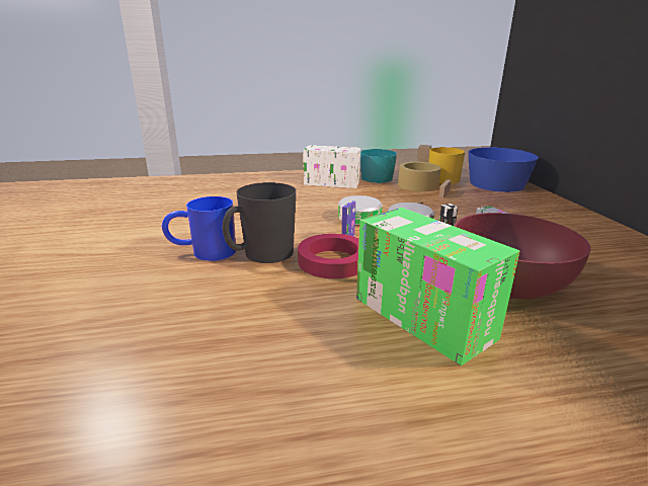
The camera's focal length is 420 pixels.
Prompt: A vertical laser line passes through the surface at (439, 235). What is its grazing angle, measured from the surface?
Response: ~90°

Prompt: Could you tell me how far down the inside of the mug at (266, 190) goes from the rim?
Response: ~0.101 meters

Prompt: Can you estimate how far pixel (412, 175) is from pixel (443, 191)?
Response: ~0.086 meters

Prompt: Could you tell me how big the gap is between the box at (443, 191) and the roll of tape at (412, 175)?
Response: ~0.021 meters

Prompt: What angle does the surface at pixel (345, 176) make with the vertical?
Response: ~0°

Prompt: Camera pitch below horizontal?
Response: ~25°

